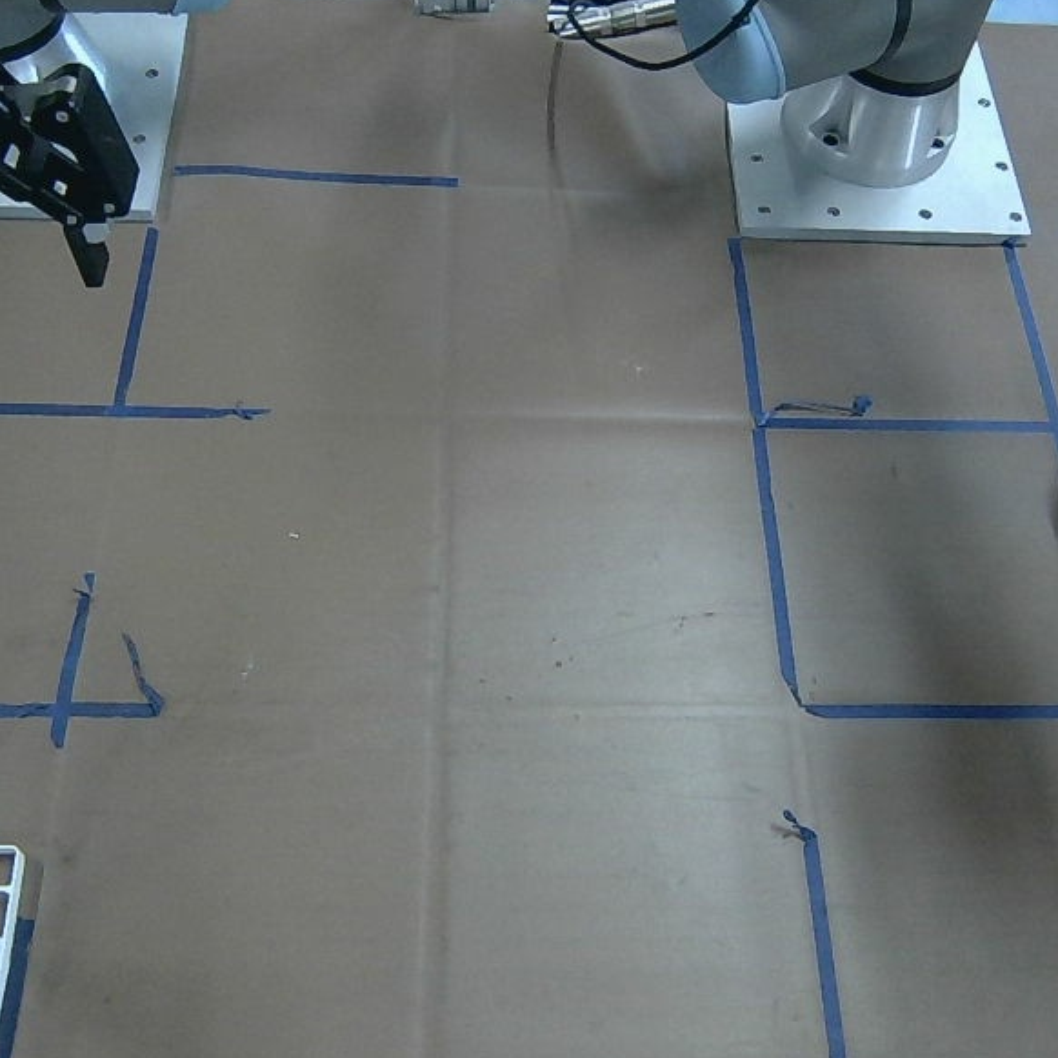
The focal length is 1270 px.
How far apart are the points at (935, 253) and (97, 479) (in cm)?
70.9
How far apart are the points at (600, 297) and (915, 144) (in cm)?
30.3
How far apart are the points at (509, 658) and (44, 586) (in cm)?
32.9
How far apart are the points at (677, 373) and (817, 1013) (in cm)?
48.1
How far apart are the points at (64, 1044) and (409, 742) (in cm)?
26.8
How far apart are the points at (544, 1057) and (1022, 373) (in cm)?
64.6
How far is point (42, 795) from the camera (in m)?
0.812
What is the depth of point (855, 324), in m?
1.035
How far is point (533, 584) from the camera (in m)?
0.906
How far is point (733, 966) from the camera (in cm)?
77.8
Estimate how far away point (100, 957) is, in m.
0.765
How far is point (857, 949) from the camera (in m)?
0.789
